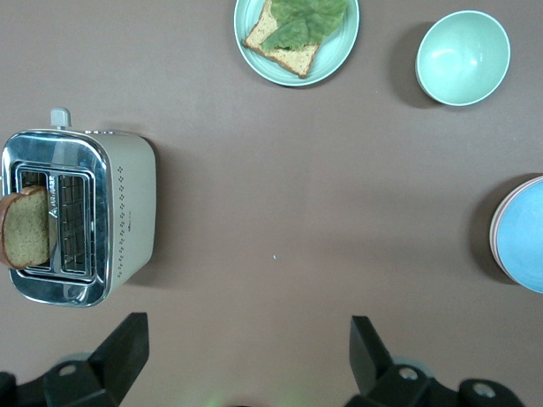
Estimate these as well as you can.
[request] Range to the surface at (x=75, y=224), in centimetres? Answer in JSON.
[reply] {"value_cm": 47.8}
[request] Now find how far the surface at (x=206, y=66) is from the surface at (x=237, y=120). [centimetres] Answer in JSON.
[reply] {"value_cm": 10.5}
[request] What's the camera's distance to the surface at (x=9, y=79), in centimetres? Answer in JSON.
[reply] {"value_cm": 61.1}
